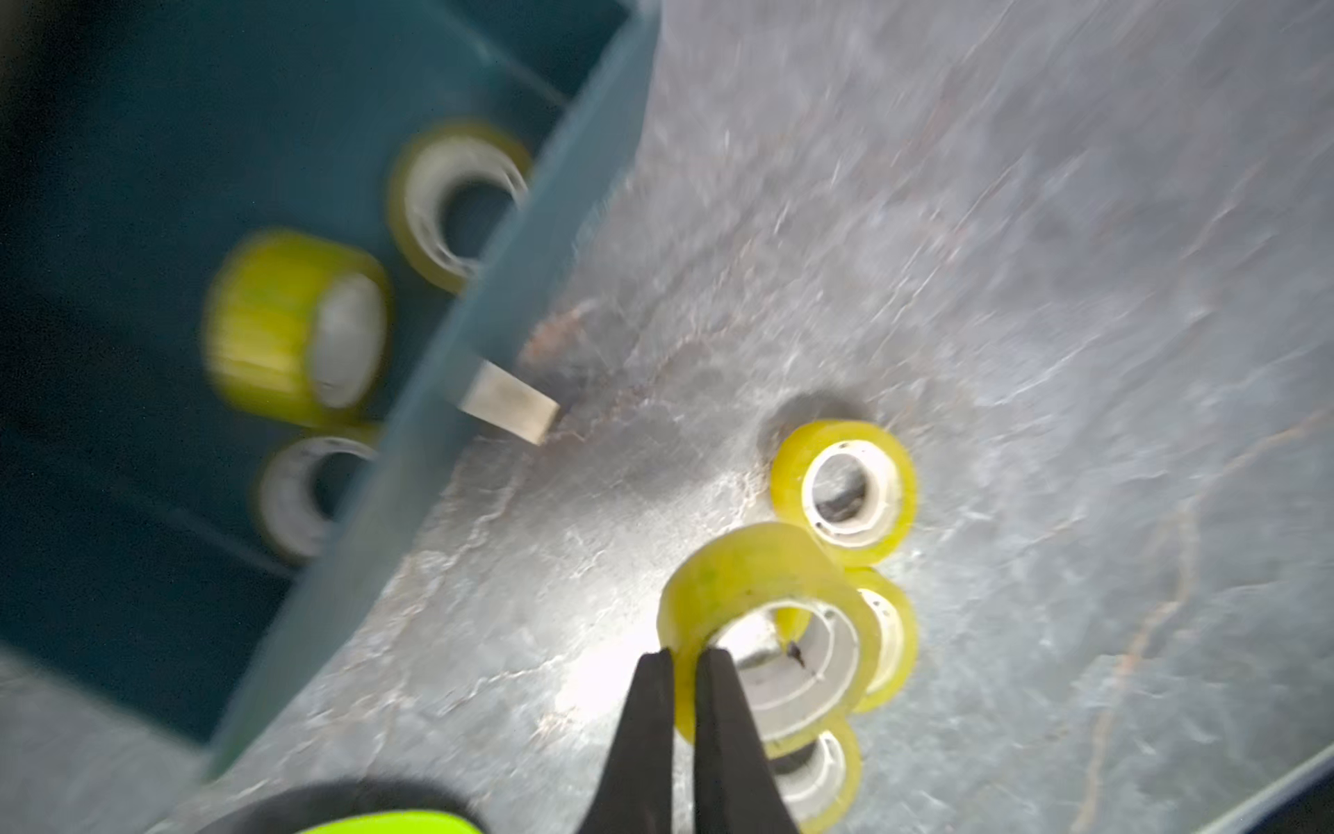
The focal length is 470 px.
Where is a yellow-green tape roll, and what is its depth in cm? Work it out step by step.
Position in the image: (299, 299)
Opposite edges: (271, 417), (321, 239)
Size in pixels = sqrt((321 - 271)^2 + (417 - 239)^2) = 185 px
True size ≈ 4.5 cm
Distance from the camera = focal length * true size / size in pixels = 470 * 4.5 / 185 = 11.4 cm
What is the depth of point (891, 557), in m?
0.184
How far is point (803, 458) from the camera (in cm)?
16.4
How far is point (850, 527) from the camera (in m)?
0.171
